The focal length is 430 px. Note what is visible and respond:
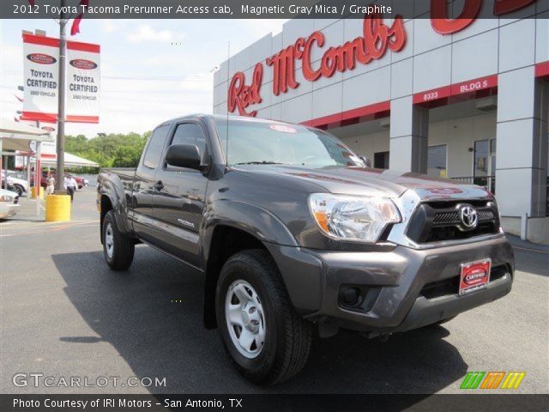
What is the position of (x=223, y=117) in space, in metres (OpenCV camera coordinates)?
(-0.48, -0.83, 4.01)

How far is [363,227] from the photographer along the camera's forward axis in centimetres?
244

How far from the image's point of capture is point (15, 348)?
345cm

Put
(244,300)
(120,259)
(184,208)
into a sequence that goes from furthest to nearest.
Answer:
(120,259) > (184,208) > (244,300)

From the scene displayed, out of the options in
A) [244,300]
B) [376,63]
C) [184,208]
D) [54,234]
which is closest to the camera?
[244,300]

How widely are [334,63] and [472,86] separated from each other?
6.05 m

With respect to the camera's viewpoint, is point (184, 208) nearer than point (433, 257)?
No

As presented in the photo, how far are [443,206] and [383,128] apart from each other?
1683cm

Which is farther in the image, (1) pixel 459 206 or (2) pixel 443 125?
(2) pixel 443 125

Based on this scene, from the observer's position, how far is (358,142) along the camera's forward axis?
21.6 meters

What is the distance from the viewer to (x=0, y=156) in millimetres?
19188

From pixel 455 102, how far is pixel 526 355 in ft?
37.1

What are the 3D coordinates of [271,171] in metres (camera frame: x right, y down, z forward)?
(-0.02, -0.25, 3.04)

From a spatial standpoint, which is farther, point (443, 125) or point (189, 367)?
point (443, 125)

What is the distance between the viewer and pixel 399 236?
2.43 metres

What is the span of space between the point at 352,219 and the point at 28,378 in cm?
247

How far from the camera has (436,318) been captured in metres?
2.47

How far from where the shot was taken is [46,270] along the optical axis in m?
6.20

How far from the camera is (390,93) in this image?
14.2 metres

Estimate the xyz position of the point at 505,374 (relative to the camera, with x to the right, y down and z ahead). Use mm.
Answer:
(1646, 1200, 3057)

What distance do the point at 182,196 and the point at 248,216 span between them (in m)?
1.23

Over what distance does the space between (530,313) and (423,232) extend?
2733mm

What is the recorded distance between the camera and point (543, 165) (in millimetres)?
10633
